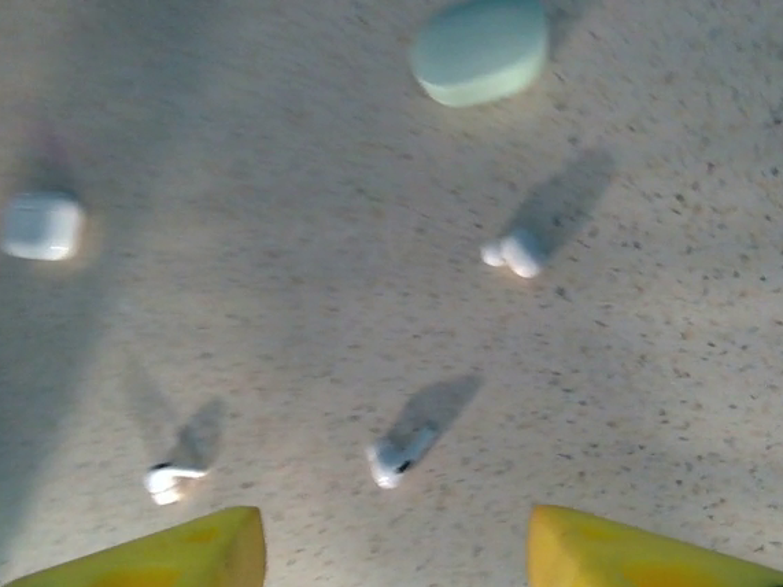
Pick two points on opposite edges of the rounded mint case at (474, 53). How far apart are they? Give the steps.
Physical size: about 6.1 cm
Opposite edges: (409, 53), (547, 53)
Size in pixels = 547 - 409 = 138 px
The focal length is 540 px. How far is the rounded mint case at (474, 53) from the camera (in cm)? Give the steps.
Distance = focal length * physical size / size in pixels = 540 * 6.1 / 138 = 23.9 cm
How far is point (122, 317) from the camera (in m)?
0.326
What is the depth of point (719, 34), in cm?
21.6
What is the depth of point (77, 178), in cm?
35.9
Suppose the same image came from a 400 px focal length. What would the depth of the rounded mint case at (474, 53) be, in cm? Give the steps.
Distance = focal length * physical size / size in pixels = 400 * 6.1 / 138 = 17.7 cm
